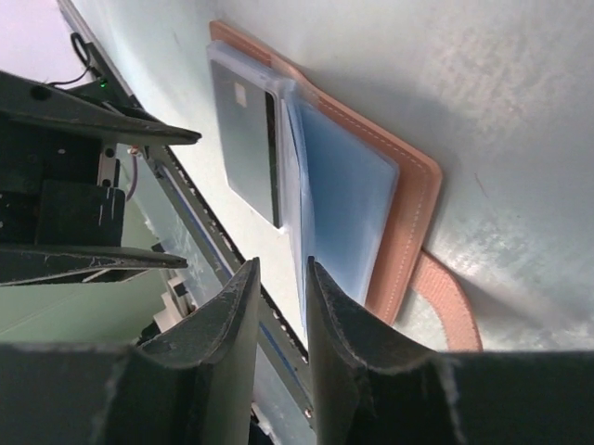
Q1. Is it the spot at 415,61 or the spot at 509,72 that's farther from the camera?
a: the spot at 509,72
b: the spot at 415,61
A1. b

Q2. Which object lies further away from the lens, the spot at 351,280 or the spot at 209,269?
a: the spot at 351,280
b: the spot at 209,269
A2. b

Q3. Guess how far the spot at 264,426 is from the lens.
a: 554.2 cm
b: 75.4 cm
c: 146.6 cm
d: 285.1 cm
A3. b

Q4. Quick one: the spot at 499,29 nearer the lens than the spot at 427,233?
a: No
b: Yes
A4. b

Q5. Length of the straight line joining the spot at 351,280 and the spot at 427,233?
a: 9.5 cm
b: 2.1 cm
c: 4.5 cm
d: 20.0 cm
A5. c

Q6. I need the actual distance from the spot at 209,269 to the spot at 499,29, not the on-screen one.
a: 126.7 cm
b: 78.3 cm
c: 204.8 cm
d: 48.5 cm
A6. d

